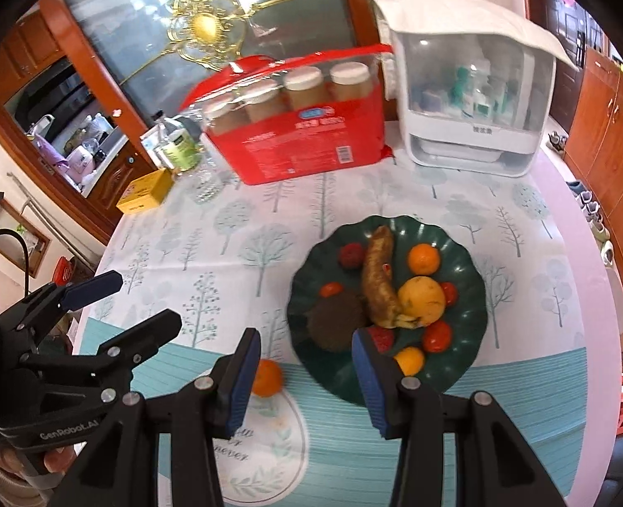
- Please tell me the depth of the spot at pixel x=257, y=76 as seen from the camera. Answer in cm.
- ~29.9 centimetres
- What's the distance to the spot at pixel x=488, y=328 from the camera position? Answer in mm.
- ~245 millimetres
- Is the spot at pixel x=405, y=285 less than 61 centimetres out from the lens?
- yes
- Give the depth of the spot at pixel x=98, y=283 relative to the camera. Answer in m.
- ~0.146 metres
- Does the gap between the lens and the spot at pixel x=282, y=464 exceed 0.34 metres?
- no
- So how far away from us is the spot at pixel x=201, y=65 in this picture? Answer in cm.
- ~43.7 centimetres
